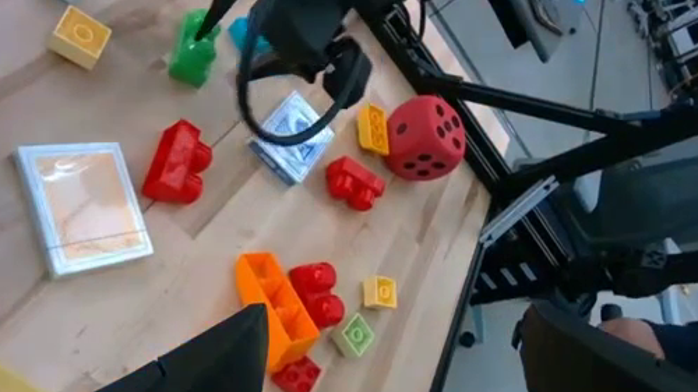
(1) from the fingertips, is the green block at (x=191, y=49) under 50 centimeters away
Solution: Yes.
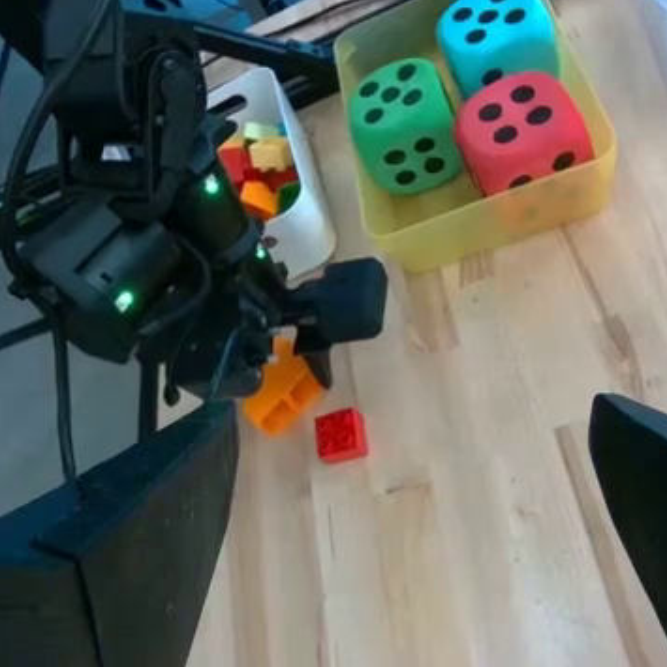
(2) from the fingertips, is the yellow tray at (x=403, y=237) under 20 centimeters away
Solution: No.
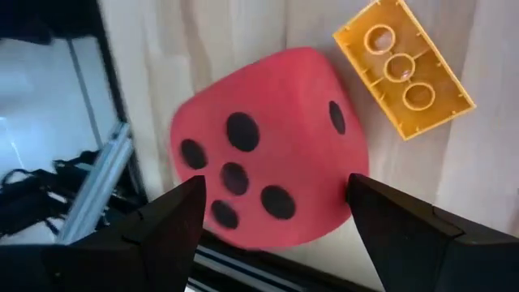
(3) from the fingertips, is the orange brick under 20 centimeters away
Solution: Yes.
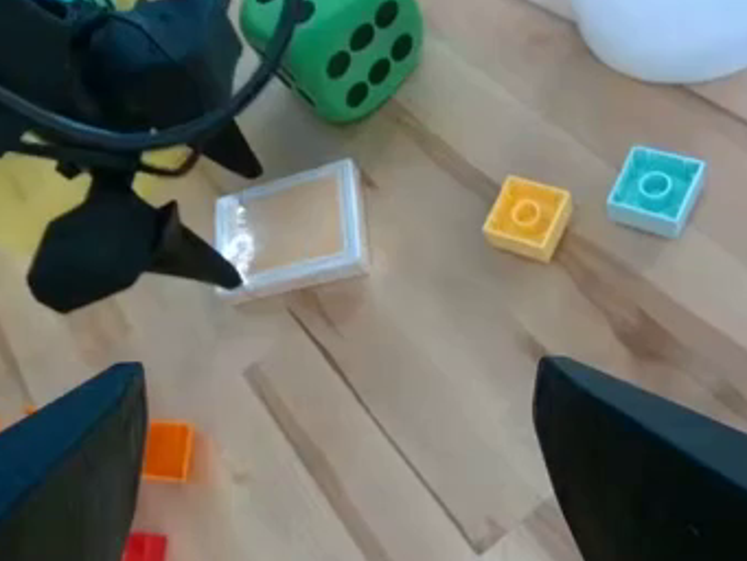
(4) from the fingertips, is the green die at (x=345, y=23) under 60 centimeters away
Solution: Yes.
